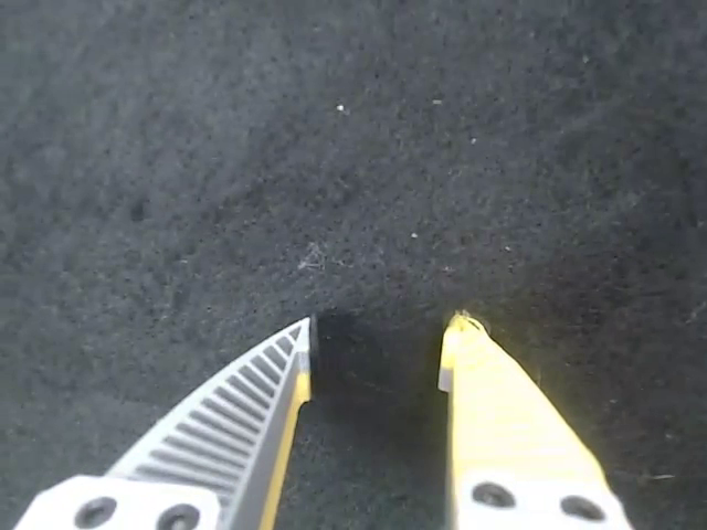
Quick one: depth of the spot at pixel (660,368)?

Roughly 0.154 m.

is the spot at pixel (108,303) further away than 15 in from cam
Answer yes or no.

No.

